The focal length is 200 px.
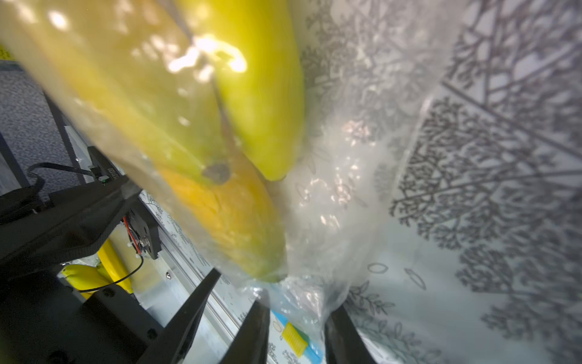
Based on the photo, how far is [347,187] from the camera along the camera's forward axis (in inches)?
2.83

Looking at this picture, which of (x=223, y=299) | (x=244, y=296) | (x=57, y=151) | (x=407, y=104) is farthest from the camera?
(x=57, y=151)

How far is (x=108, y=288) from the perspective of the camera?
133 millimetres

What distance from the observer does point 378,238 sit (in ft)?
0.23

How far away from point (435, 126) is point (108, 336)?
19.1 cm

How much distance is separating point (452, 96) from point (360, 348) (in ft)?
0.23

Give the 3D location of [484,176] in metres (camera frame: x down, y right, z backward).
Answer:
(-0.002, 0.047, -0.050)

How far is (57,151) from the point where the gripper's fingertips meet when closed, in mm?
640

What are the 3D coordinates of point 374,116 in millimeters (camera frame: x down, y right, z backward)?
(-18, 24, -60)

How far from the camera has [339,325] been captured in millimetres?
71

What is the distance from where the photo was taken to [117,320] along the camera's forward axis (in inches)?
4.97

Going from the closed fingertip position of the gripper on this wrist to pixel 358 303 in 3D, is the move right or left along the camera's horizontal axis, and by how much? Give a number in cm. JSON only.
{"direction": "right", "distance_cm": 2.7}

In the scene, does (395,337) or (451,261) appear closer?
(451,261)

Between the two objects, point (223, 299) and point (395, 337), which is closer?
point (395, 337)

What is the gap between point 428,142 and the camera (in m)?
0.05

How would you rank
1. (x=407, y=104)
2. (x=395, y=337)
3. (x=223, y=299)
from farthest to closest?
(x=223, y=299), (x=395, y=337), (x=407, y=104)

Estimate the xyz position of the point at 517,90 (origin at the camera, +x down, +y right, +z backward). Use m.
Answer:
(-0.018, 0.047, -0.042)

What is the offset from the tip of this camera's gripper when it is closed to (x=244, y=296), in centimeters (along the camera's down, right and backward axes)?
(2.7, -3.7, -5.6)

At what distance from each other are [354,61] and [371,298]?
80 millimetres

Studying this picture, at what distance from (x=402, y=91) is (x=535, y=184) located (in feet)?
0.12

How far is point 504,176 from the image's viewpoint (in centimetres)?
4.8

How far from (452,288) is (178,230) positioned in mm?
207

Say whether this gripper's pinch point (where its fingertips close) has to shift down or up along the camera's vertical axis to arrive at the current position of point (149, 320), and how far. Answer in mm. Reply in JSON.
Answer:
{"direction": "down", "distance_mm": 37}

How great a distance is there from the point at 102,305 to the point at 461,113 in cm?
19.5

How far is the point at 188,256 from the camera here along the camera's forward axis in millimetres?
205

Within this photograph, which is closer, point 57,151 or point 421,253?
point 421,253

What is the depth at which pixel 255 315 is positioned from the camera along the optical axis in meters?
0.07
